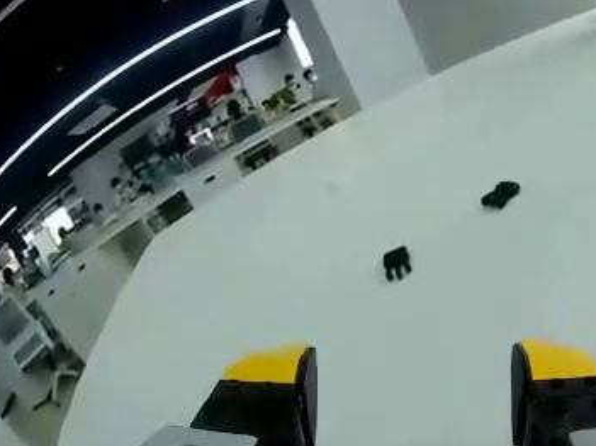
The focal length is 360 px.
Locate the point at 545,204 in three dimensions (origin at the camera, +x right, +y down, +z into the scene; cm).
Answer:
(15.2, -0.9, 18.7)

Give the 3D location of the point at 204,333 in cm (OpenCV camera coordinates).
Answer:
(-7.8, 8.7, 27.6)

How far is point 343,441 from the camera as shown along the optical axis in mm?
138

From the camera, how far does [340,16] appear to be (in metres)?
2.321

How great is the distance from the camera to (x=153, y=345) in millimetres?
304

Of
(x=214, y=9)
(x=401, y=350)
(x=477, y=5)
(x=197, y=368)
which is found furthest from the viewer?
(x=214, y=9)

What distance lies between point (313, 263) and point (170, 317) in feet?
0.523

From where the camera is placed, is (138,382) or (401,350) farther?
(138,382)

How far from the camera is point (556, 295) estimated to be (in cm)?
13.3

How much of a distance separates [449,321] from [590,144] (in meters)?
0.190

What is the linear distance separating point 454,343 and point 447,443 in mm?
52

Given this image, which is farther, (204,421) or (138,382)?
(138,382)

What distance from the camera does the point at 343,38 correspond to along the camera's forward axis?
236.9 cm

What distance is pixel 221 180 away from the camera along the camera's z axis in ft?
7.486

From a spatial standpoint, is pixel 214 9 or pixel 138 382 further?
pixel 214 9

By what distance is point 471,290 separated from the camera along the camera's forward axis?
171 mm

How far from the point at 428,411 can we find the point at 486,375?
0.092 ft

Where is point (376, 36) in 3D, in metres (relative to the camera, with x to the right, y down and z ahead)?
(0.522, -1.387, 2.404)

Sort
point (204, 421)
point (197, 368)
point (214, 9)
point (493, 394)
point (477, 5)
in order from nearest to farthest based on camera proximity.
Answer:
1. point (204, 421)
2. point (493, 394)
3. point (197, 368)
4. point (477, 5)
5. point (214, 9)

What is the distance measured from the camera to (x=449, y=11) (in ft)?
7.948

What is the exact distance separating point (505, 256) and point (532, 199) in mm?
59

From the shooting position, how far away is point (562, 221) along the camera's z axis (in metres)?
0.166

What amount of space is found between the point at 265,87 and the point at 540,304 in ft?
16.015
